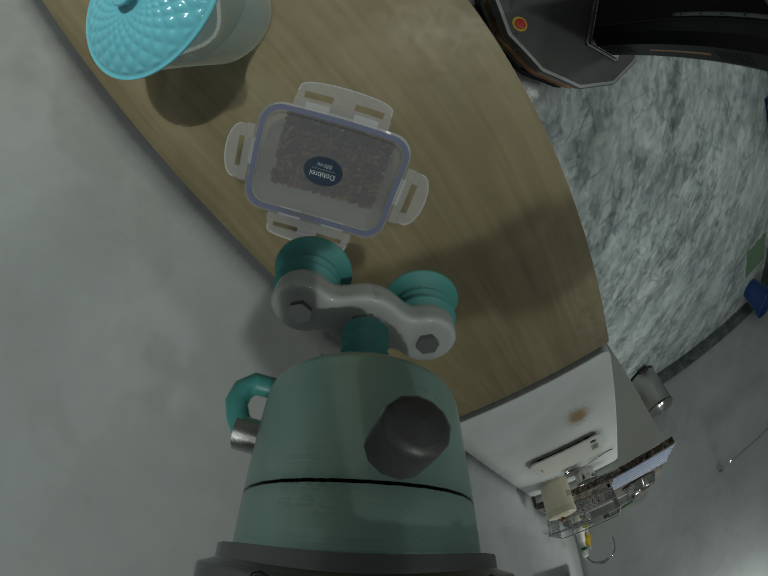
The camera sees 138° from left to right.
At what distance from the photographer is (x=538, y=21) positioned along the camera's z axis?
23.72 inches

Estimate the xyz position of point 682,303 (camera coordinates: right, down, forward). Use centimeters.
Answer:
(210.4, 10.9, 153.9)

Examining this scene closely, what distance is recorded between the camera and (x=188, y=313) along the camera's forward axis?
0.269 meters

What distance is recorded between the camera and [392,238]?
1.207ft

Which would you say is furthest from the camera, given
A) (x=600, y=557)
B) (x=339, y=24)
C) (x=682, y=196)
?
(x=600, y=557)

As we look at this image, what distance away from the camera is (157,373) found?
0.210 m

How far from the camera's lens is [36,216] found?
0.145 meters

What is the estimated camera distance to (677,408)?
1.671 m

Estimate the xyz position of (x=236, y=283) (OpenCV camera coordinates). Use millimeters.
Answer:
(-176, -5, 351)

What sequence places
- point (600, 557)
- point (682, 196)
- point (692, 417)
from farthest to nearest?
point (692, 417)
point (600, 557)
point (682, 196)

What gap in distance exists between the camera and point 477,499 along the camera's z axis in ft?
1.952

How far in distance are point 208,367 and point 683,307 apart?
265.5cm

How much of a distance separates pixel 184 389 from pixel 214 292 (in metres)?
0.121

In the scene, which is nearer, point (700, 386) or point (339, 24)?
point (339, 24)

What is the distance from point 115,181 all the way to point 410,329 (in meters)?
0.344

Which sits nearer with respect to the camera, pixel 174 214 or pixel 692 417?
pixel 174 214

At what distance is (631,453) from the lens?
0.862 meters

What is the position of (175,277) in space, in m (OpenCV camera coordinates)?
(-0.210, -0.011, 0.273)

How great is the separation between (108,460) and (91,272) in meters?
0.152

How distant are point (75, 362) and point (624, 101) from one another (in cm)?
167.2

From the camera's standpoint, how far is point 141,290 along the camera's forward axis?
0.754 feet

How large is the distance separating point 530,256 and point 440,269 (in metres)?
0.122

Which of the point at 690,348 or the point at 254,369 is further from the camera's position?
the point at 690,348
